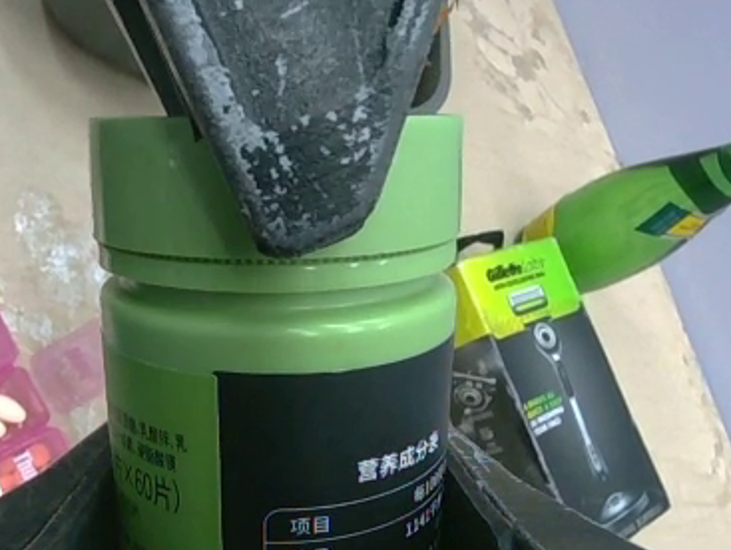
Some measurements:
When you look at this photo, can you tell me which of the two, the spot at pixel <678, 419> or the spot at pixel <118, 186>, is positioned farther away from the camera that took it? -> the spot at pixel <678, 419>
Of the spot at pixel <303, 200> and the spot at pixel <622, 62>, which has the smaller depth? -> the spot at pixel <303, 200>
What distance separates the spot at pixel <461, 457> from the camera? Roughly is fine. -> about 12 centimeters
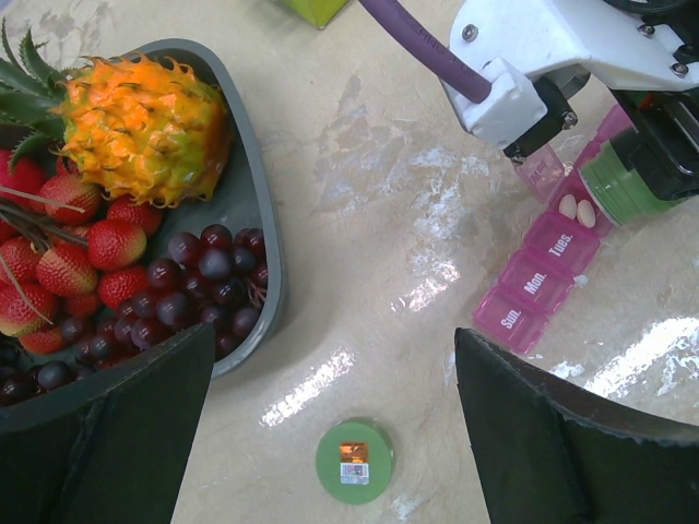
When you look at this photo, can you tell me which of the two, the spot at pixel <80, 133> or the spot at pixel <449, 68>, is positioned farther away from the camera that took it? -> the spot at pixel <80, 133>
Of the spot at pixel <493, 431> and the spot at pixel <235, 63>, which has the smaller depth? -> the spot at pixel <493, 431>
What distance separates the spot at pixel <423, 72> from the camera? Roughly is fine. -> about 33 centimeters
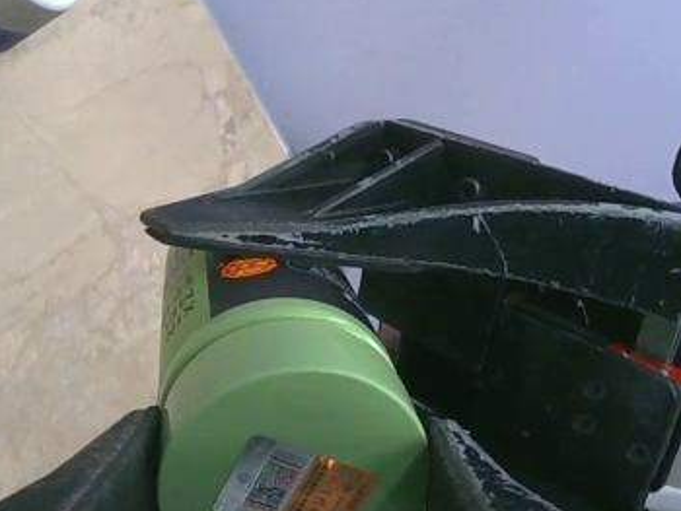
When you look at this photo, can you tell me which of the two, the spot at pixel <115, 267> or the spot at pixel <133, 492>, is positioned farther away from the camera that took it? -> the spot at pixel <115, 267>
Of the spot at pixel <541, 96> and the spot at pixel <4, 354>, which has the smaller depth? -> the spot at pixel <4, 354>
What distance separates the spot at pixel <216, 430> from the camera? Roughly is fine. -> about 13 centimeters
